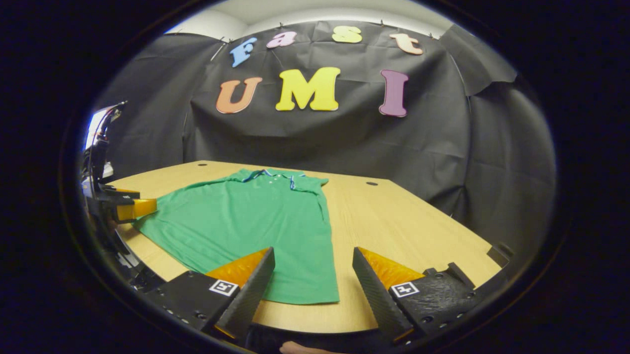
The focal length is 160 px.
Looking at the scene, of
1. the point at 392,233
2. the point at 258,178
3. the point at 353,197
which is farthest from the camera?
the point at 258,178

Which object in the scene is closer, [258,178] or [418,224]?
[418,224]

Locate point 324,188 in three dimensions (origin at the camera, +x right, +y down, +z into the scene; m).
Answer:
(0.032, 0.045, 0.531)

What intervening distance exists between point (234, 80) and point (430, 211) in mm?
1311

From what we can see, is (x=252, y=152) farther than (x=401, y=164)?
Yes

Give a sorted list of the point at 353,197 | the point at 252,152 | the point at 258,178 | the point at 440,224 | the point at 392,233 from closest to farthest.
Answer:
the point at 392,233 → the point at 440,224 → the point at 353,197 → the point at 258,178 → the point at 252,152

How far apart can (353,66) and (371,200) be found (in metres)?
0.798

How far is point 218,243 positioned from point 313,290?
158mm

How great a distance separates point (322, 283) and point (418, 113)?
34.77 inches

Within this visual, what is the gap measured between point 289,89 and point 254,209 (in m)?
0.766

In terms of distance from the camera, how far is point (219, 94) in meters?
0.795

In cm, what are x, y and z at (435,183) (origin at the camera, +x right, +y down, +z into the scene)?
(61.1, 3.5, 64.2)

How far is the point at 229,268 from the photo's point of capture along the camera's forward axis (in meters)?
0.090

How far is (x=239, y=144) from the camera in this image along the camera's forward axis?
33.83 inches

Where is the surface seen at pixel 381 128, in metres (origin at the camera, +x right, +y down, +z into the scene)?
(0.334, -0.282, 0.723)

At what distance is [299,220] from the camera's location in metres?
0.301

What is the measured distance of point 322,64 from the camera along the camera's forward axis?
0.689m

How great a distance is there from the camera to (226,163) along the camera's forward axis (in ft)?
2.698

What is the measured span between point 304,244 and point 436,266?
0.743 feet

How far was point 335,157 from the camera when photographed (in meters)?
0.819

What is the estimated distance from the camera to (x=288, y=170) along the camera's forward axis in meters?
0.769

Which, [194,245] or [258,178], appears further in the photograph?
[258,178]

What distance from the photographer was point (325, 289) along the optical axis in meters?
0.138
